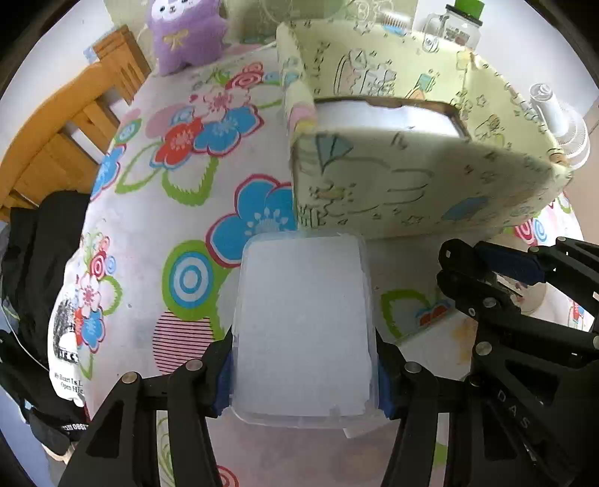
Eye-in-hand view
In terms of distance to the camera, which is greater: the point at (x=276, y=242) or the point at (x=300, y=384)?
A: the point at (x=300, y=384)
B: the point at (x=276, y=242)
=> B: the point at (x=276, y=242)
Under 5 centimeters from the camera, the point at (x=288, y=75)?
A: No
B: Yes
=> A: No
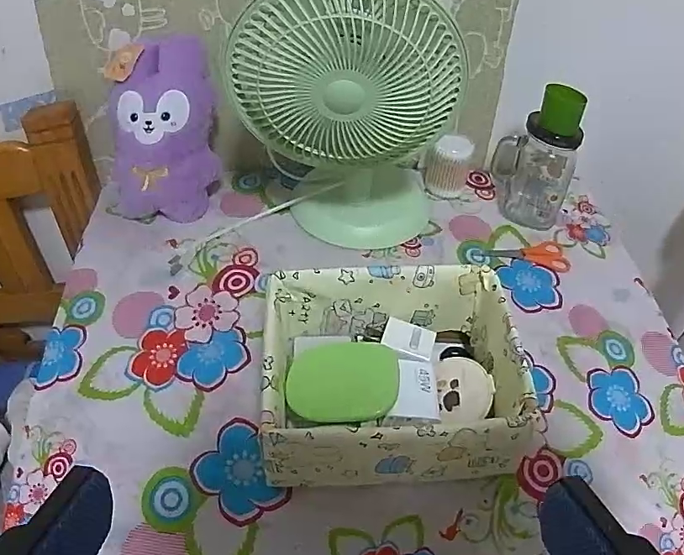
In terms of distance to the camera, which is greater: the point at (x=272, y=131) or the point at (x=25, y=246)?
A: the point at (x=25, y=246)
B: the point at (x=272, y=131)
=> A: the point at (x=25, y=246)
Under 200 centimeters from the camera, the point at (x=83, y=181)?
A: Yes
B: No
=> A: Yes
